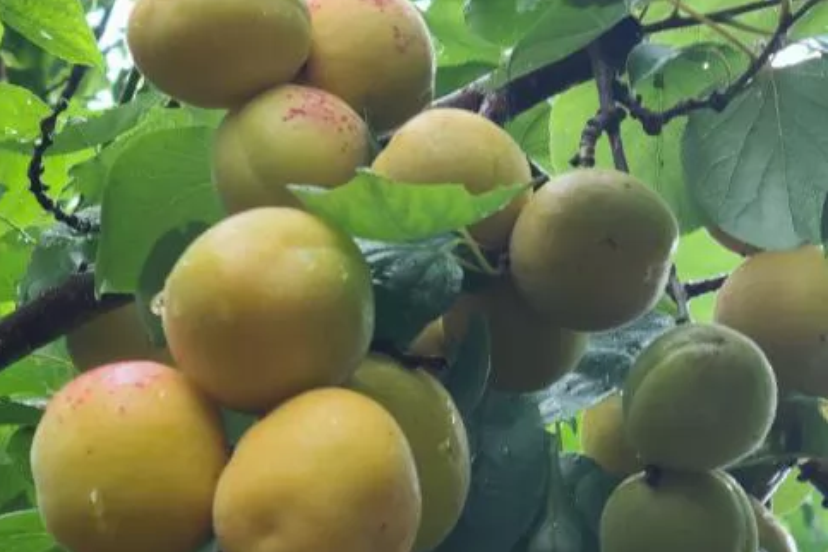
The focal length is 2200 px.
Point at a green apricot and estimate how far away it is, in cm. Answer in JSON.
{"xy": [679, 540], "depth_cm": 58.1}
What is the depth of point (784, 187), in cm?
65.6
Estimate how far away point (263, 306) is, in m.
0.48
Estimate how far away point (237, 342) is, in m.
0.48
